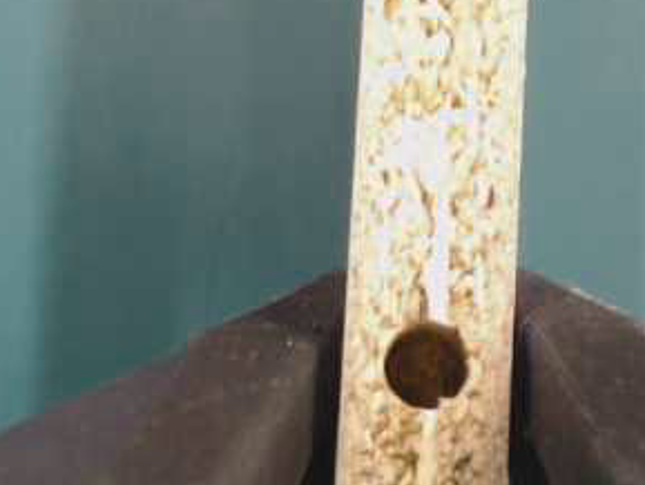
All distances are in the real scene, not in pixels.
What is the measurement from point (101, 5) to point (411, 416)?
0.278 ft

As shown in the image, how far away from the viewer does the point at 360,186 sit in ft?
0.459

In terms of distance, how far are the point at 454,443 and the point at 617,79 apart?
0.253 feet

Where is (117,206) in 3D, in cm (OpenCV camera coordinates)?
(-2.7, -0.5, 19.0)

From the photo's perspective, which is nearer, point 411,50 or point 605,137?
point 411,50

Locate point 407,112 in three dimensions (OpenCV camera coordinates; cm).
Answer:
(0.8, -1.3, 14.0)

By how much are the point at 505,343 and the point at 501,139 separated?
0.79 inches

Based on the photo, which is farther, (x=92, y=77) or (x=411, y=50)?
(x=92, y=77)

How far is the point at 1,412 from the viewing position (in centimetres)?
11.4

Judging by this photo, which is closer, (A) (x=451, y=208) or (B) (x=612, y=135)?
(A) (x=451, y=208)

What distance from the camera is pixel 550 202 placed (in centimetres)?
19.1

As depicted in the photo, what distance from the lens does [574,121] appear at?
0.192 metres

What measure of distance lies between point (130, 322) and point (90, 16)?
63mm

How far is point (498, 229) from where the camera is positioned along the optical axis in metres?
0.137

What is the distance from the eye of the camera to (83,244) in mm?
190

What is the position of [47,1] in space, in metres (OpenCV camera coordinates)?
(-0.037, -0.032, 0.193)

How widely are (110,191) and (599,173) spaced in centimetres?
6.6

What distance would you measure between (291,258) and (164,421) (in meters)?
0.082

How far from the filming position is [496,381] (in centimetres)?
13.5

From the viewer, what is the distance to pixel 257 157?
19.0 cm

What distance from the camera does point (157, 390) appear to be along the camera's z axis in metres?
0.117
